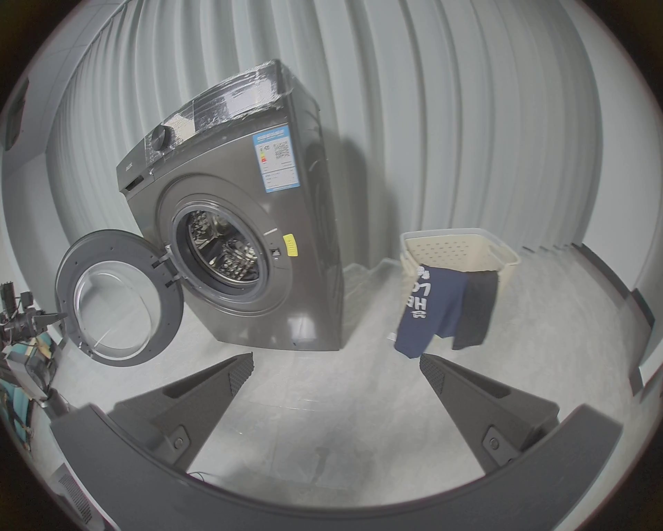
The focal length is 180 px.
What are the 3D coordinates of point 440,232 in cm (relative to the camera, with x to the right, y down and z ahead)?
(41.9, -12.5, 62.5)

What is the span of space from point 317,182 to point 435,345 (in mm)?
703

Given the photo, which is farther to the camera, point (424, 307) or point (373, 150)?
point (373, 150)

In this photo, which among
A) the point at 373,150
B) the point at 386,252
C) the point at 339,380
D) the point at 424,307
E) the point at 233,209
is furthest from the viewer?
the point at 386,252

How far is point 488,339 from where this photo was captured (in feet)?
1.812

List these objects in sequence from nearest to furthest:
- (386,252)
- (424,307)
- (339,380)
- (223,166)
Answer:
(223,166), (424,307), (339,380), (386,252)

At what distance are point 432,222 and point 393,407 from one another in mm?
880

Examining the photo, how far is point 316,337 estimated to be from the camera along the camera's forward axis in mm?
595

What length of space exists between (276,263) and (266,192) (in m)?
0.173

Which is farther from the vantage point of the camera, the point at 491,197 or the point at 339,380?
the point at 491,197

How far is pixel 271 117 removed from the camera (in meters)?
0.240

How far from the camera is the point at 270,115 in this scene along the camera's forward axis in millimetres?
239

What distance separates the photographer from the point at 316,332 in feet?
1.886

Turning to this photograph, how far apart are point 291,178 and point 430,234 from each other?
1.828ft

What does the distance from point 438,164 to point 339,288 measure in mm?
751

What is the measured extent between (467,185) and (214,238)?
4.230 feet

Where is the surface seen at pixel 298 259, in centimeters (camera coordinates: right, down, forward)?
(-7.7, -1.3, 41.0)

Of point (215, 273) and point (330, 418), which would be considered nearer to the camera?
point (330, 418)

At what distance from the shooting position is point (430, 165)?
74.4 cm

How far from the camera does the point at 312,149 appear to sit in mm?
381

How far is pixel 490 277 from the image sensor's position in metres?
0.408

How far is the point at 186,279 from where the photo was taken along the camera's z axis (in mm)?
515

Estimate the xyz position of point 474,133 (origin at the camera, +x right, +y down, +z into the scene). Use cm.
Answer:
(69.3, -63.5, 59.5)
